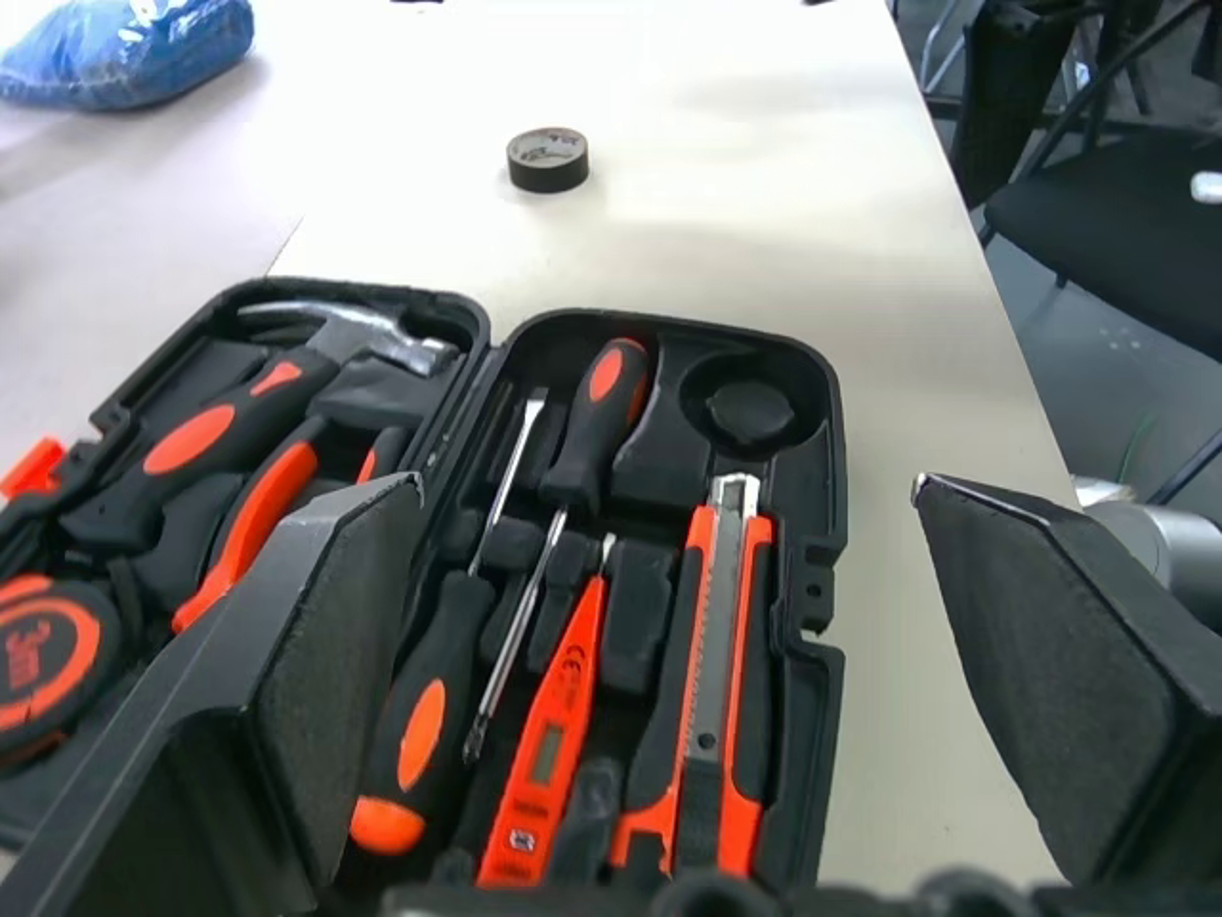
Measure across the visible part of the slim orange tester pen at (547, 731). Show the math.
True size: about 1.7 cm
Endpoints: (525, 725), (584, 743)
Size in pixels = sqrt((584 - 525)^2 + (743 - 725)^2) = 62 px
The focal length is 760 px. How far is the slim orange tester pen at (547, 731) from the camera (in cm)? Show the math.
Depth = focal length * true size / size in pixels = 760 * 1.7 / 62 = 20.8 cm
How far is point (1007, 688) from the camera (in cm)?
8.1
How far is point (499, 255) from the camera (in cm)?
42.0
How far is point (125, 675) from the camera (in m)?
0.231
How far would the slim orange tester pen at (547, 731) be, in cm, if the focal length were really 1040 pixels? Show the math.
Depth = focal length * true size / size in pixels = 1040 * 1.7 / 62 = 28.5 cm
